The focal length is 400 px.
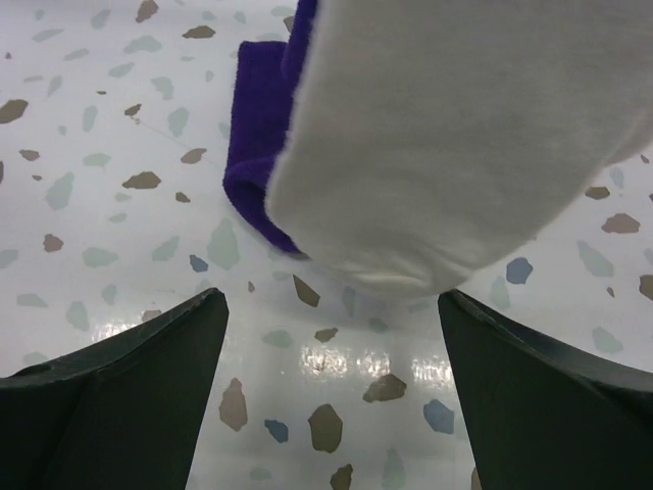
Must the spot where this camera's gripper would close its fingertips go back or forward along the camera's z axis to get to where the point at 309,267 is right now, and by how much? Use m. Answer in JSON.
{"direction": "forward", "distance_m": 0.046}

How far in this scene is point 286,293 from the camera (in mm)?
191

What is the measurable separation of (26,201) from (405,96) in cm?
20.7

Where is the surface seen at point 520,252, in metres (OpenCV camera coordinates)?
(0.095, 0.001, 0.203)

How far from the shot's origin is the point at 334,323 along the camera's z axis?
0.186 m

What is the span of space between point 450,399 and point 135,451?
0.133 metres

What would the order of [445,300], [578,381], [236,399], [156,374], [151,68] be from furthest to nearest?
1. [151,68]
2. [236,399]
3. [445,300]
4. [156,374]
5. [578,381]

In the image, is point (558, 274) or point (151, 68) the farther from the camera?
point (151, 68)

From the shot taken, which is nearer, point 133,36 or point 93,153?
point 93,153

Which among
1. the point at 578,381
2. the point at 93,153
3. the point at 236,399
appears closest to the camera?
the point at 578,381

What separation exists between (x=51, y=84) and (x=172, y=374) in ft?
0.713

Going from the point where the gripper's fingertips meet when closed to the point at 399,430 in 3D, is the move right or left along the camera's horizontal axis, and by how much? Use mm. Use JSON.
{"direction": "right", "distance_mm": 29}

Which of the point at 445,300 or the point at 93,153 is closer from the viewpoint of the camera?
the point at 445,300

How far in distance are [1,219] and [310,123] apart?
0.625 feet

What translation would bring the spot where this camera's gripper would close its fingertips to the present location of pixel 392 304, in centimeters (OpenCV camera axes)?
(2.9, 0.7, 4.1)

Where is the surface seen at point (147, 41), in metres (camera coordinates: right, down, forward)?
(-0.115, -0.129, 0.244)

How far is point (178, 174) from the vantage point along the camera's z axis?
21.1 centimetres

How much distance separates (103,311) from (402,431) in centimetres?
14.5

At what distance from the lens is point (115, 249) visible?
195mm

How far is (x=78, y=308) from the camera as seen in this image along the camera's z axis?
0.184m

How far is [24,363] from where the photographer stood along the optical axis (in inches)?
6.87

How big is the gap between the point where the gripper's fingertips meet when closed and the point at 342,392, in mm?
52

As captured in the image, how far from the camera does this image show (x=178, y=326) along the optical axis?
0.350ft

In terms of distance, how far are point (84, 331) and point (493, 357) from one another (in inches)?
6.83

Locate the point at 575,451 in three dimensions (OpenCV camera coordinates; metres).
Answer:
(0.041, 0.034, 0.067)

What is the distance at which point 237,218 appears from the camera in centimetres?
20.3

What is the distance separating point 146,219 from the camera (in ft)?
0.660
